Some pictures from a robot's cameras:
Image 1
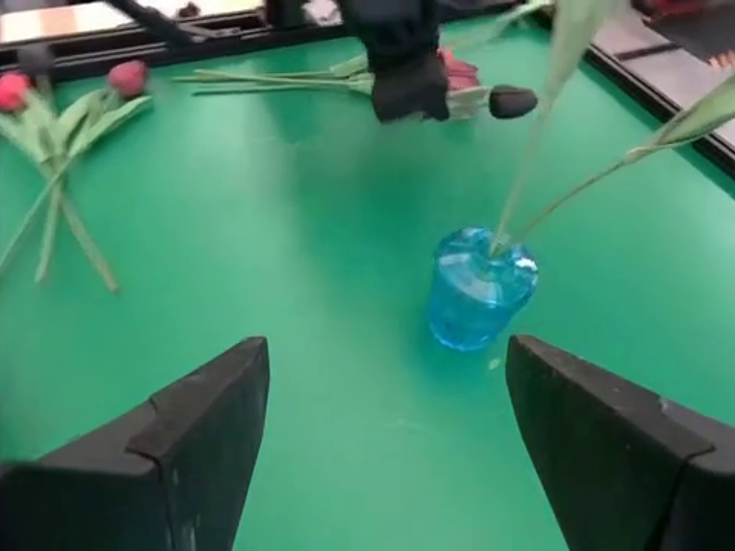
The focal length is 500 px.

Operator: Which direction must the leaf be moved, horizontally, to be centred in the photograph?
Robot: right
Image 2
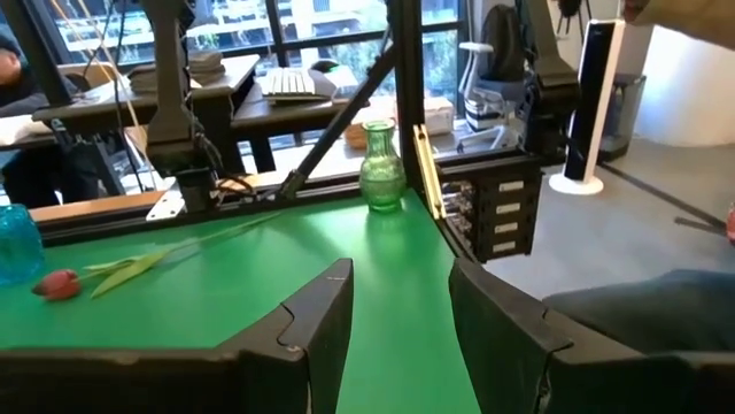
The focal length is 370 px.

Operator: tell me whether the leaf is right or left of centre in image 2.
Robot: left
